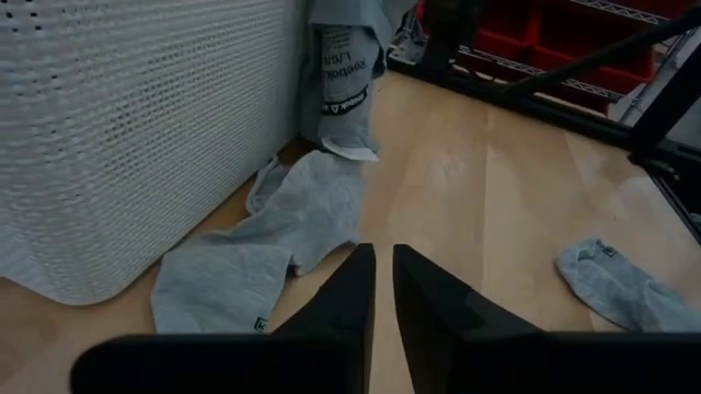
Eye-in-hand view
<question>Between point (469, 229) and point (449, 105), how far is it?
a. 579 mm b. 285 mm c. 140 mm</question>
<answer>b. 285 mm</answer>
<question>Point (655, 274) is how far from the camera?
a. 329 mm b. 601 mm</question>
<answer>a. 329 mm</answer>
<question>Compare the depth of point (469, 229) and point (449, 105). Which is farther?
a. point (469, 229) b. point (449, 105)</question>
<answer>b. point (449, 105)</answer>
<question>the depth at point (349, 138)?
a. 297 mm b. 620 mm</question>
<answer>a. 297 mm</answer>
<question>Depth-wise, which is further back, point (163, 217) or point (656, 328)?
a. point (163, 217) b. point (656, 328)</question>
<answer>b. point (656, 328)</answer>
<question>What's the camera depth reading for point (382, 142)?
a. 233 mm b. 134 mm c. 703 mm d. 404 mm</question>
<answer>d. 404 mm</answer>
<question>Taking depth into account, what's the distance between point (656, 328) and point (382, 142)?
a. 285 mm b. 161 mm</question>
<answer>a. 285 mm</answer>
